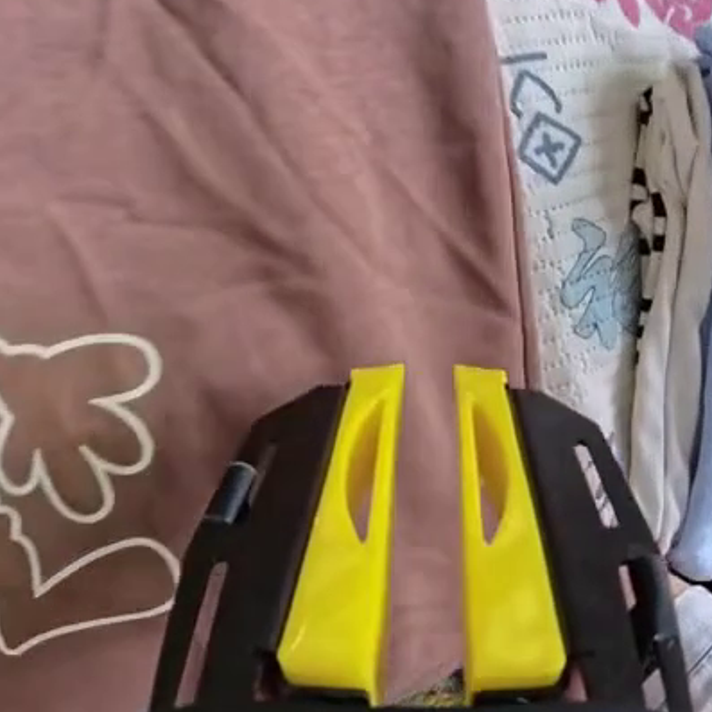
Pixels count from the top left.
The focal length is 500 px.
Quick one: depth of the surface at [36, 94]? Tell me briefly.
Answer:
0.152 metres, roughly.
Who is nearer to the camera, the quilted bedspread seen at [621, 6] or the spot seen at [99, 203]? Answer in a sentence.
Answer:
That would be the spot seen at [99, 203].
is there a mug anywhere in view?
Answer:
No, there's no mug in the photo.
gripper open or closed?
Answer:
open, gap between the fingers
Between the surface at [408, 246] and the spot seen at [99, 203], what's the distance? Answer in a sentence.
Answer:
The distance is about 0.122 metres.
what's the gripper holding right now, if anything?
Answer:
nothing, no object in its jaws
